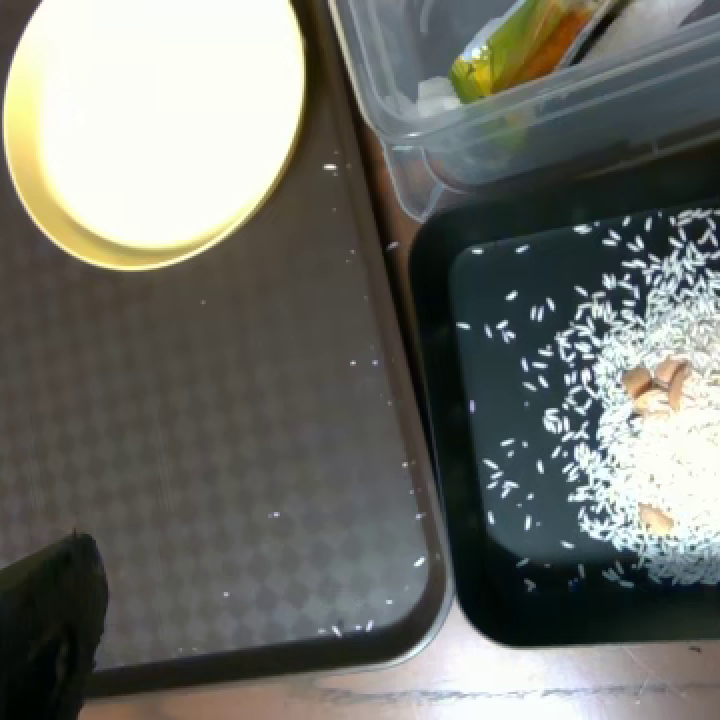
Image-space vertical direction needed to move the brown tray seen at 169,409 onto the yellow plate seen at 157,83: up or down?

up

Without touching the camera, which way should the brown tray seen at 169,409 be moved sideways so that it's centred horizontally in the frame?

right

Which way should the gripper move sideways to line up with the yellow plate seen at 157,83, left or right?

left

